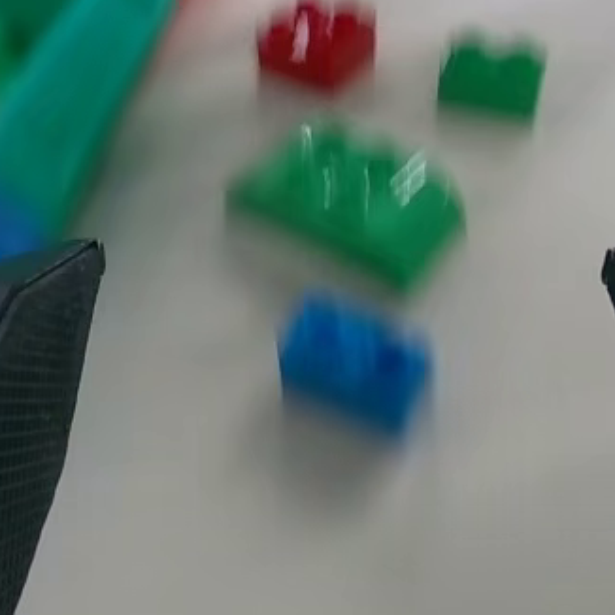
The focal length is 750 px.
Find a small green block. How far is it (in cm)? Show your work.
Location: (368, 200)
Edges: (271, 153), (450, 241)
Span in the image = sqrt((450 - 271)^2 + (241 - 153)^2) = 199 px
Physical span ≈ 5.7 cm
Distance from the camera = focal length * physical span / span in the image = 750 * 5.7 / 199 = 21.5 cm
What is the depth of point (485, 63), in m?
0.238
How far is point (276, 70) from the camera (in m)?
0.265
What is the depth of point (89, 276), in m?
0.097
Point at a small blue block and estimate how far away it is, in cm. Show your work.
Location: (344, 357)
Edges: (285, 335), (423, 391)
Span in the image = sqrt((423 - 285)^2 + (391 - 335)^2) = 149 px
Physical span ≈ 3.3 cm
Distance from the camera = focal length * physical span / span in the image = 750 * 3.3 / 149 = 16.6 cm
